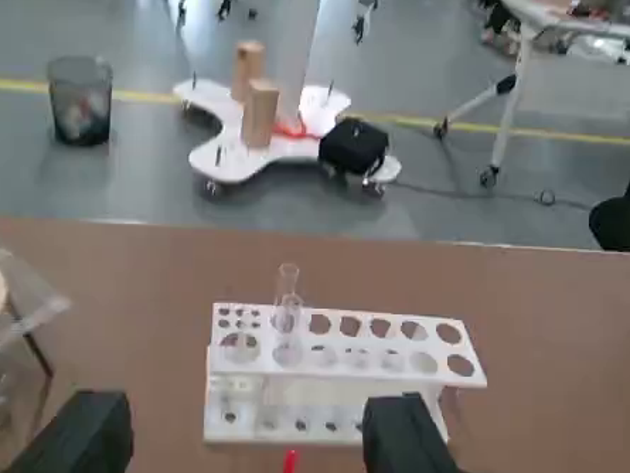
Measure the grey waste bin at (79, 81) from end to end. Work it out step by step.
Physical size ≈ 34.5 cm
Edge pixels: (79, 57), (79, 145)
Apparent size = 145 - 57 = 88 px
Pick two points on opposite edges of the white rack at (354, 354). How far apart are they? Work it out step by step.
Physical size ≈ 21.9 cm
Edge pixels: (209, 372), (486, 384)
Apparent size = sqrt((486 - 209)^2 + (384 - 372)^2) = 277 px
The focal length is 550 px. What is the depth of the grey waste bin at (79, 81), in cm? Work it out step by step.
Depth = focal length * physical size / apparent size = 550 * 34.5 / 88 = 215.6 cm
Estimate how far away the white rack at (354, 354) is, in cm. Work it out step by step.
Depth = focal length * physical size / apparent size = 550 * 21.9 / 277 = 43.5 cm
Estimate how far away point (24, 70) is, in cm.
260.6
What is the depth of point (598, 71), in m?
2.355
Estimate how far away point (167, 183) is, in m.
2.059
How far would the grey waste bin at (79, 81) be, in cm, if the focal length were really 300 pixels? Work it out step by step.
Depth = focal length * physical size / apparent size = 300 * 34.5 / 88 = 117.6 cm
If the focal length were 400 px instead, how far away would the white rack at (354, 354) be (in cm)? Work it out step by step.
Depth = focal length * physical size / apparent size = 400 * 21.9 / 277 = 31.6 cm
